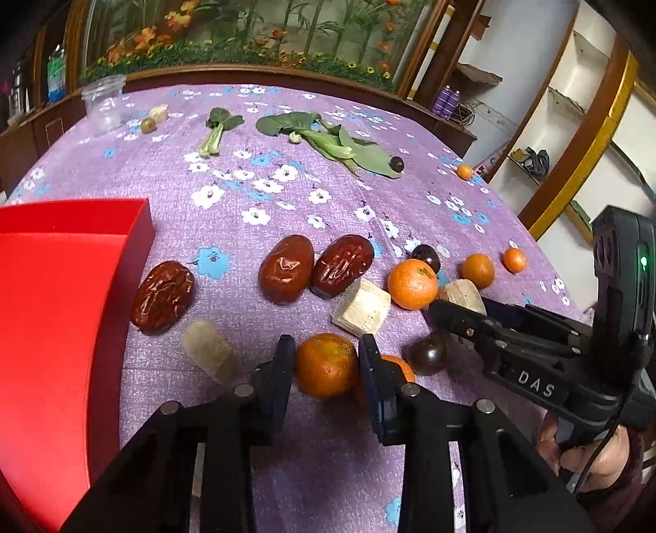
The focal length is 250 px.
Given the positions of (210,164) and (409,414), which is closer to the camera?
(409,414)

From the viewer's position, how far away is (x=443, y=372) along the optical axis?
15.1 centimetres

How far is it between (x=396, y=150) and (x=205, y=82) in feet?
3.326

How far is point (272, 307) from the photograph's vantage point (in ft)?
0.488

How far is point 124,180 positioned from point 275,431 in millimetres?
256

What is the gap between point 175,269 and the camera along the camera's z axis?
4.68 inches

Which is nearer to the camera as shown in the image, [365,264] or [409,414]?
[409,414]

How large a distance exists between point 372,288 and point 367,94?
1380 mm

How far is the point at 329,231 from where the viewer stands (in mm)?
201

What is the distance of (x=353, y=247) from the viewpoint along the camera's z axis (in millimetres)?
157

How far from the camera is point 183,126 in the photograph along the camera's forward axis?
264mm

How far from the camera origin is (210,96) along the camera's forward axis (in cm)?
36.8

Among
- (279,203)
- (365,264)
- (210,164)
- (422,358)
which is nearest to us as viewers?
(422,358)

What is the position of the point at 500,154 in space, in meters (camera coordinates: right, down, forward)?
(0.953, -0.667, 1.021)

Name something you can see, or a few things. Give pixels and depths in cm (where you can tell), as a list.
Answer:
- red box (62, 287)
- clear plastic cup (103, 103)
- purple tablecloth (254, 193): 20.1 cm
- small orange (326, 365): 10.8 cm
- green olive (148, 125): 22.9 cm

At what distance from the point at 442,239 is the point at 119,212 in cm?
29.7

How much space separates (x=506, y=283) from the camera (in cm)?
24.7

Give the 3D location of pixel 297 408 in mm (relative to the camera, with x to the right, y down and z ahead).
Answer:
(-15, 68, 116)
